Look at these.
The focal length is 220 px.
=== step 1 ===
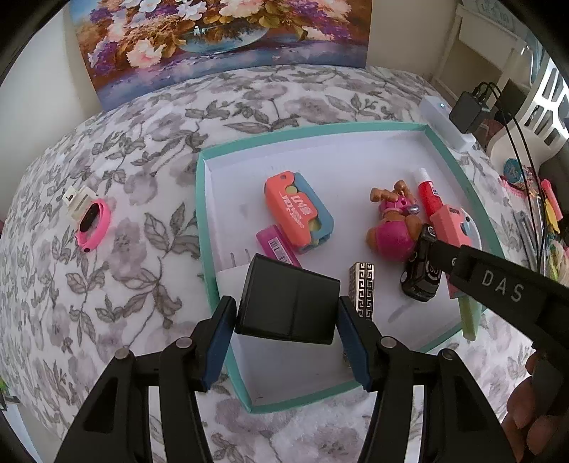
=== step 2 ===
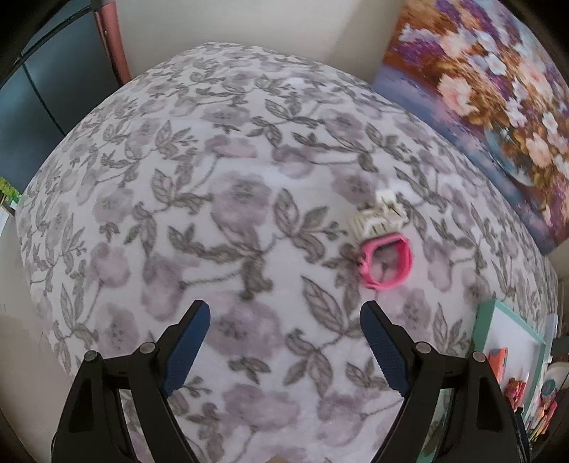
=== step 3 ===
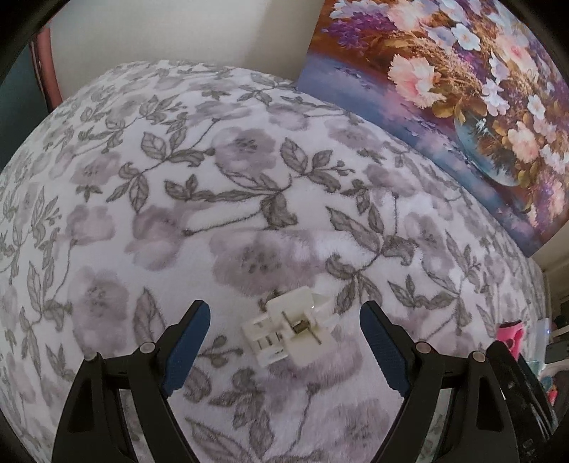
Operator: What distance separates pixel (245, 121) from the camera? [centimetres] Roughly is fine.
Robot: about 21 centimeters
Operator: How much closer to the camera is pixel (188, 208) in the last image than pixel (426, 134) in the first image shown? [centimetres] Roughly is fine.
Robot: 7 centimeters
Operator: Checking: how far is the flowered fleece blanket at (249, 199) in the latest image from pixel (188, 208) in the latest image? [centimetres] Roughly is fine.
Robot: about 5 centimeters
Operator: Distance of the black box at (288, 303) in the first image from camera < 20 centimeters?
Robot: yes
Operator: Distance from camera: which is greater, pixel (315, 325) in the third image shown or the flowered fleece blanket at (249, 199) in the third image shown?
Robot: the flowered fleece blanket at (249, 199) in the third image shown
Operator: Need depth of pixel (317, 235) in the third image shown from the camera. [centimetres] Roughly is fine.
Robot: about 17 centimeters
